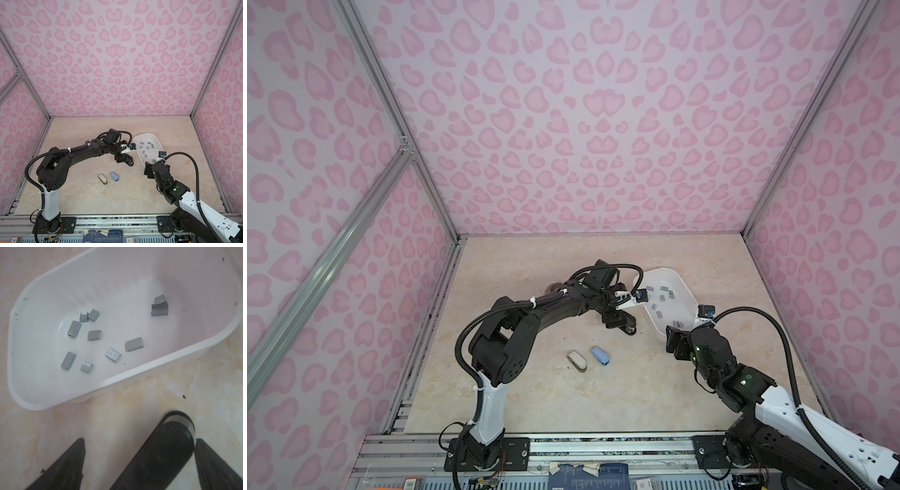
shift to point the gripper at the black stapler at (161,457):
1.7 cm right and 0.8 cm down
